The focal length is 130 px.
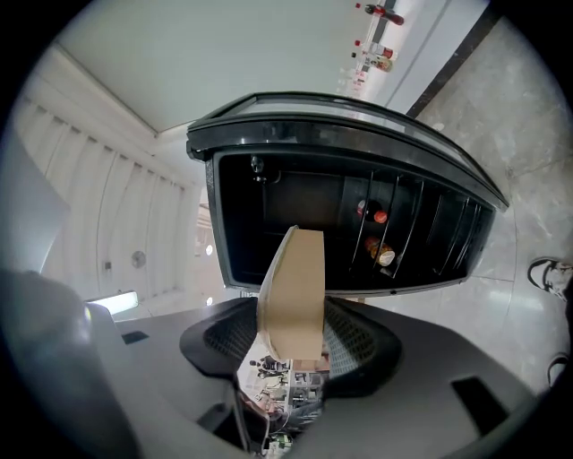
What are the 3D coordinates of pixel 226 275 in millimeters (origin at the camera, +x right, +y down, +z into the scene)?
(-190, 139, 384)

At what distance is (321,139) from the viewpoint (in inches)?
7.66

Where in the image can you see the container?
(295, 297)

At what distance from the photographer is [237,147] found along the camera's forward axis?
242 mm

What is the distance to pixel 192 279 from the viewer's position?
2.201 m

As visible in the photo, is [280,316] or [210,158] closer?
[280,316]

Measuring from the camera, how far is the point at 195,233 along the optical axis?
2335mm

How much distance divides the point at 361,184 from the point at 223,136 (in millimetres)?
539

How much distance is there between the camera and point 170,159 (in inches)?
59.16

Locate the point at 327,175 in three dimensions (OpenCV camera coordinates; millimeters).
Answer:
(168, -236, 543)

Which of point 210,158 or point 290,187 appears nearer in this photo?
point 210,158

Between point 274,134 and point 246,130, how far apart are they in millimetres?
49

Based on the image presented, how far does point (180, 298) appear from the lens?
2004 mm

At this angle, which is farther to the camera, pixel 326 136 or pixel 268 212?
pixel 268 212

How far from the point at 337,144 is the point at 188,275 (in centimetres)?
298.8

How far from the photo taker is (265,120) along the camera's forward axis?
0.595 ft

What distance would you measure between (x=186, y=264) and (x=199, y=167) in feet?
5.829

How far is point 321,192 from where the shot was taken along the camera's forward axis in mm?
579
